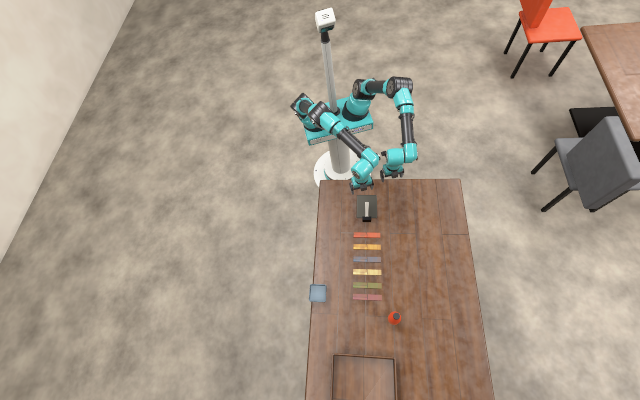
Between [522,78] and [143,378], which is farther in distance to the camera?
[522,78]

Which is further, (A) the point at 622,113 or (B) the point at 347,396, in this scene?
(A) the point at 622,113

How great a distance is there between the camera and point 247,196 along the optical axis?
2976 millimetres

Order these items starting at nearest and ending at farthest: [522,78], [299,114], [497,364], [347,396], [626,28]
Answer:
[347,396]
[299,114]
[497,364]
[626,28]
[522,78]

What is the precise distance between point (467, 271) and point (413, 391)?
25.09 inches

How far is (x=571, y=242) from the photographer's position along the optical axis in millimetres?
2423

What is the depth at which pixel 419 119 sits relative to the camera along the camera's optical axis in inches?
122.71

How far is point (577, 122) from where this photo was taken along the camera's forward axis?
9.329 ft

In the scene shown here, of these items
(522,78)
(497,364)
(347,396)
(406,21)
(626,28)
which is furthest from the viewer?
(406,21)

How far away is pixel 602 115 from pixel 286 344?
344.6 cm

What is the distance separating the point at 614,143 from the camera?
1.811m

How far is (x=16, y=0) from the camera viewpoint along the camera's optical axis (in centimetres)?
313.8

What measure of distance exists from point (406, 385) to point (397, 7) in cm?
416.0

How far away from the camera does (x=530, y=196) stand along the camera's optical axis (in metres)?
2.626

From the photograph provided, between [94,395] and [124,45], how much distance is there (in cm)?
422.4

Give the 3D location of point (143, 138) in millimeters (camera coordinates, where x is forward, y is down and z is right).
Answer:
(3478, -691, -1982)

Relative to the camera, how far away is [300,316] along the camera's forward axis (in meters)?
2.436

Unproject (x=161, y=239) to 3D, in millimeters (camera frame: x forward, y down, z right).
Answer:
(2890, 369, -1479)

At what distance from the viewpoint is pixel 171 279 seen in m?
2.705

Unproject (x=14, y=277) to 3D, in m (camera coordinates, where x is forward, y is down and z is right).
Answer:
(2.910, 0.728, -2.871)

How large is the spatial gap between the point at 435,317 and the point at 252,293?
60.68 inches

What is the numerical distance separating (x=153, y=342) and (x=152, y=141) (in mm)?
2098

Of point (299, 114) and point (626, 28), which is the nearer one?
point (299, 114)
